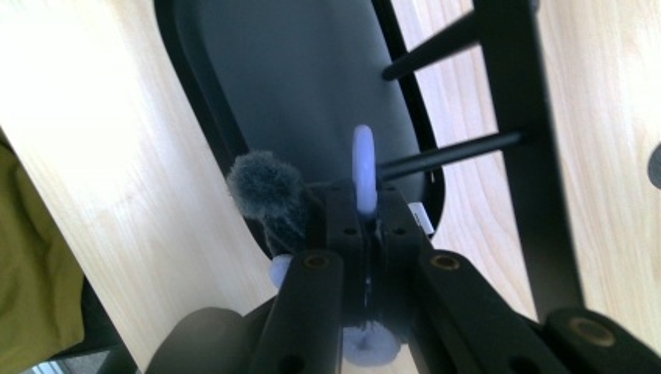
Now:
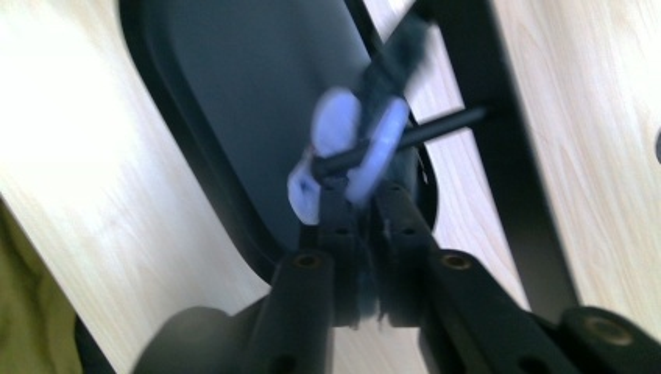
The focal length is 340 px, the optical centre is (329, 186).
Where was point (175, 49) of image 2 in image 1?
[203, 33]
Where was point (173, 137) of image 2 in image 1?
[195, 120]
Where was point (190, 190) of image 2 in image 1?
[207, 172]
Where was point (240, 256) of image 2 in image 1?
[251, 238]
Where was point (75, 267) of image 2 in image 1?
[89, 237]
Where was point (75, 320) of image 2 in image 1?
[83, 286]
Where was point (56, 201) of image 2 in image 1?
[75, 173]
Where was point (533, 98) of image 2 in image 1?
hidden
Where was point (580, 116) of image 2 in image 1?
[582, 130]
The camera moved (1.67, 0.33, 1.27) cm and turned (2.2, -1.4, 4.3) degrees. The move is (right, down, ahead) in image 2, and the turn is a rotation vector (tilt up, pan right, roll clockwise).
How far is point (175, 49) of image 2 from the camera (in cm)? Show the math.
Same point in image 1: (203, 33)
Lens distortion: small
With the camera's turn undone = (203, 33) rotated by (-2.2, 1.4, -4.3) degrees = (204, 59)
Disparity in x = 204 − 175 = 29 px
Pixels from centre = 204 − 329 = -125 px
Depth = (focal length × move right − pixels from centre × move ahead) / disparity = (340 × 1.67 − (-125) × 1.27) / 29 = (567.8 − (-158.75)) / 29 = 726.55 / 29 = 25.1 cm
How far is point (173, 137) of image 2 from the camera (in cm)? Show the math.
Same point in image 1: (195, 120)
Lens distortion: small
With the camera's turn undone = (195, 120) rotated by (-2.2, 1.4, -4.3) degrees = (201, 144)
Disparity in x = 201 − 173 = 28 px
Pixels from centre = 201 − 329 = -128 px
Depth = (focal length × move right − pixels from centre × move ahead) / disparity = (340 × 1.67 − (-128) × 1.27) / 28 = (567.8 − (-162.56)) / 28 = 730.36 / 28 = 26.1 cm
